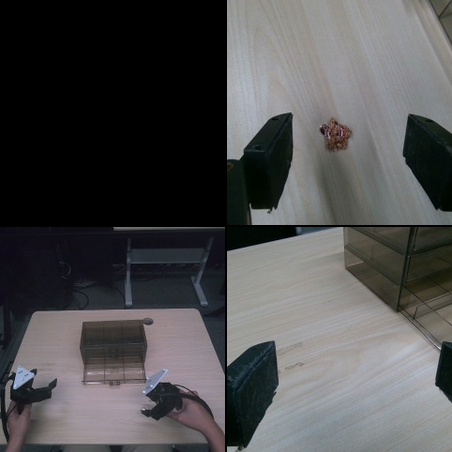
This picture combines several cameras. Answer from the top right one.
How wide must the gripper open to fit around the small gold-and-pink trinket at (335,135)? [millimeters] 21 millimeters
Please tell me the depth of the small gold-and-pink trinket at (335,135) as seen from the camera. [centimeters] 13.6 centimeters
